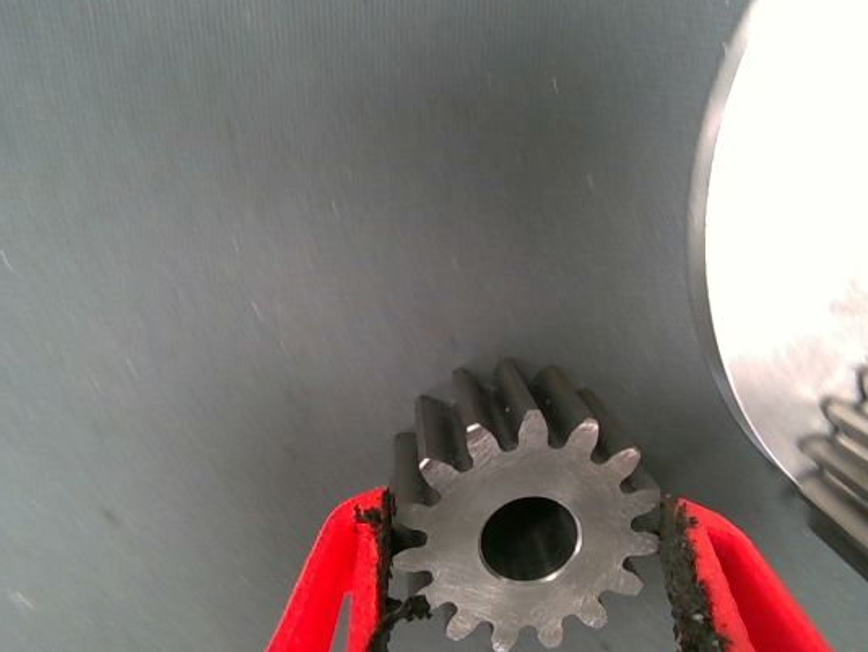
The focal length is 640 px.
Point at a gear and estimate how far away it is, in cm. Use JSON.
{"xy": [507, 477], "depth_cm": 9.2}
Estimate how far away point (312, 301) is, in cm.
11.2
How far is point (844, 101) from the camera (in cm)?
10.5
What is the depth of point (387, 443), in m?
0.12
